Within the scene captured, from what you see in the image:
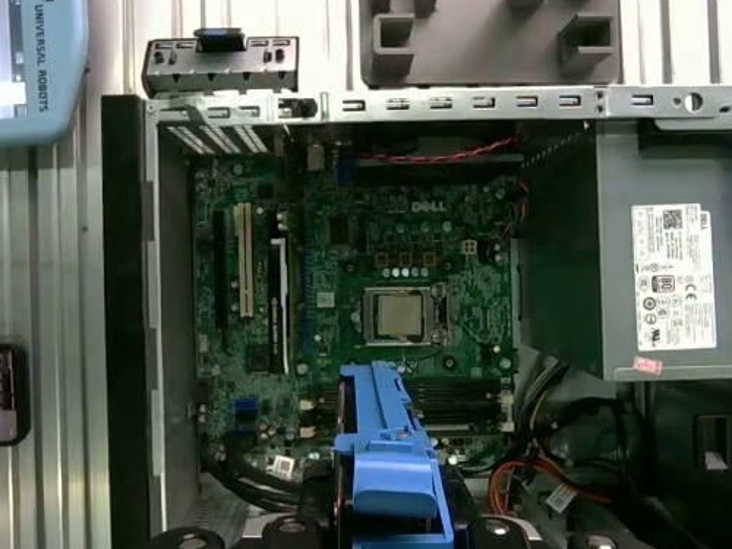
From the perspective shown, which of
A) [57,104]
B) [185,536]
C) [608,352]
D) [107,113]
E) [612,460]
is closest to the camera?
[185,536]

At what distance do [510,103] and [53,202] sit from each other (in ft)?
1.190

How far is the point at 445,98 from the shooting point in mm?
291

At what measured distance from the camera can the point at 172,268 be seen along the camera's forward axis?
0.359 m

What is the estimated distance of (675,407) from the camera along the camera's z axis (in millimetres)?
419

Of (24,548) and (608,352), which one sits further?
(24,548)

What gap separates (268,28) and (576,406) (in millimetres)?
386

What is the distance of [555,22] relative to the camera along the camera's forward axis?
458mm

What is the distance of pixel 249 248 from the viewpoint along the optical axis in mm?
429

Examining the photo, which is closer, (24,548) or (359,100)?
(359,100)

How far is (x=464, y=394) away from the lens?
0.446 metres

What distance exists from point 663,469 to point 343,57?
401mm

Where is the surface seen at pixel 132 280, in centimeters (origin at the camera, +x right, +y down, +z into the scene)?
(-11.7, 0.3, 28.7)

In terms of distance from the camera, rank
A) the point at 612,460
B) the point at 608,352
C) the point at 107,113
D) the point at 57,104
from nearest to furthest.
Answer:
1. the point at 107,113
2. the point at 608,352
3. the point at 57,104
4. the point at 612,460

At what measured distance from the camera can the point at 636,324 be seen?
1.020 feet

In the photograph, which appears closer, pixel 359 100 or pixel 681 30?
pixel 359 100

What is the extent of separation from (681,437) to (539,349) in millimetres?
113

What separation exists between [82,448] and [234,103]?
32.6 centimetres

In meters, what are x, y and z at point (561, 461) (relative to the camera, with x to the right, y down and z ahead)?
(0.146, 0.140, 0.439)

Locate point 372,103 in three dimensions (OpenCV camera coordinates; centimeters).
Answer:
(0.3, -8.7, 29.0)

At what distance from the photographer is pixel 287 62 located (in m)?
0.326

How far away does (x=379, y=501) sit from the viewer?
121mm

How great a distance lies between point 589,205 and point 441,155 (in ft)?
0.293
